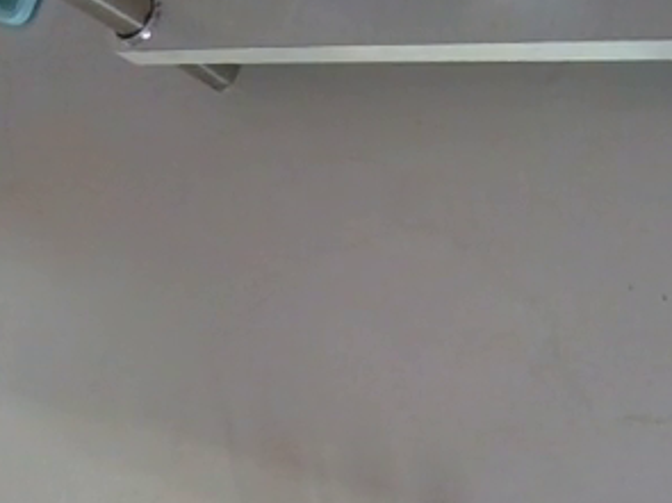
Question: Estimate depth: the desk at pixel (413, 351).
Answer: 0.391 meters

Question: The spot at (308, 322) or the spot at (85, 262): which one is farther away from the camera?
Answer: The spot at (85, 262)

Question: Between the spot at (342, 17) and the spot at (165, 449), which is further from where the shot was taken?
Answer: The spot at (165, 449)

